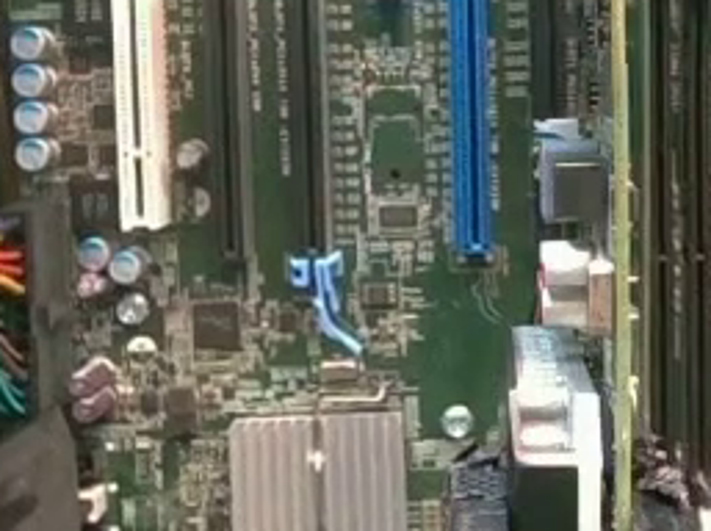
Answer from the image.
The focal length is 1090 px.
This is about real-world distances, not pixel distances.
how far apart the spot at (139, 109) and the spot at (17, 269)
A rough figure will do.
47 mm
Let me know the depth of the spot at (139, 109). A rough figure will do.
272 mm
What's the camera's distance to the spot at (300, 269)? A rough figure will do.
274 mm
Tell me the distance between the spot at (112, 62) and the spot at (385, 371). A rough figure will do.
105 mm
